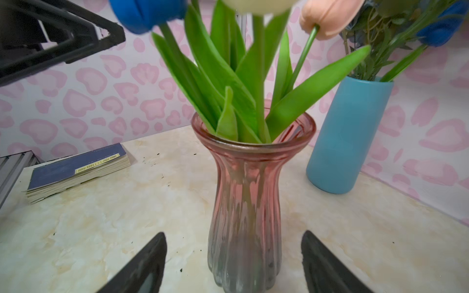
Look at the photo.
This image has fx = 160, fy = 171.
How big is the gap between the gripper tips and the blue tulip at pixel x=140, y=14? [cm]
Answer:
around 11 cm
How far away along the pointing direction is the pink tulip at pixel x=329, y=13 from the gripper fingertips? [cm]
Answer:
around 9 cm
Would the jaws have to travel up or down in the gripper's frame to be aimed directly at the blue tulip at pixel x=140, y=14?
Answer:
up
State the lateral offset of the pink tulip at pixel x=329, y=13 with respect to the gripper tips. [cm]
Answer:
7 cm to the right
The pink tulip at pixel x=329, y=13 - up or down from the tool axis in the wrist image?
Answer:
up
